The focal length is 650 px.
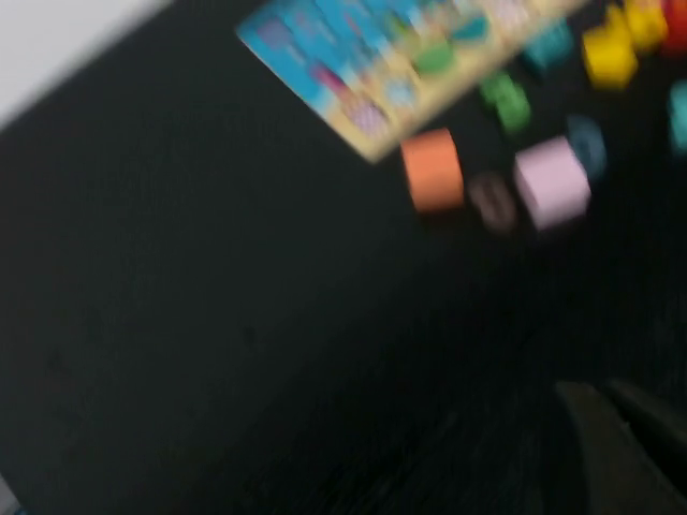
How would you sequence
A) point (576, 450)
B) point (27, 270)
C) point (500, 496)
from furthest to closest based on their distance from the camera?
point (27, 270)
point (500, 496)
point (576, 450)

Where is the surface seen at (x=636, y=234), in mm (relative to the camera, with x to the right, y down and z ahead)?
(184, -19, 418)

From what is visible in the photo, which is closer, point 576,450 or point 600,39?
point 576,450

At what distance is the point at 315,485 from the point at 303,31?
35.7cm

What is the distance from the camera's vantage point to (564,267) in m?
0.418

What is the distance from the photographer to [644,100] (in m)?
0.453

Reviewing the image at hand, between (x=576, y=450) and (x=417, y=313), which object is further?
(x=417, y=313)

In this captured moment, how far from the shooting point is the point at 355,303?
0.437 meters

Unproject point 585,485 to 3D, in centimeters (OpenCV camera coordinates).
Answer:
(3.1, 2.9, 8.6)

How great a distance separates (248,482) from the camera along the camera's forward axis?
1.337 ft

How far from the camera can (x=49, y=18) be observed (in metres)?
0.580

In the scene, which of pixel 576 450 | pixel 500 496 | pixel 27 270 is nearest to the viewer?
pixel 576 450

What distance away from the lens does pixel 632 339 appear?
0.394 metres

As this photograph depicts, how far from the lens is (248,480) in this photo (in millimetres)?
408

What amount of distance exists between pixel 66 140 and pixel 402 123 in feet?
0.906

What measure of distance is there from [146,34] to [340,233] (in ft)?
0.879

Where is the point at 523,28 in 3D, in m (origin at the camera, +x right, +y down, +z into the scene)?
(0.135, -0.179, 0.500)

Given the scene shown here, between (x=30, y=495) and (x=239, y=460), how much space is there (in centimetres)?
14.4

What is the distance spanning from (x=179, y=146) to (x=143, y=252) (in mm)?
92

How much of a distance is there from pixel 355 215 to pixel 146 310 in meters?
0.164

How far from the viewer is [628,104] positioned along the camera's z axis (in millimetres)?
455

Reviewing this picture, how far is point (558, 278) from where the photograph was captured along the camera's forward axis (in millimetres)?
416

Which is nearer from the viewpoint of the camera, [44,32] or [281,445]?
[281,445]
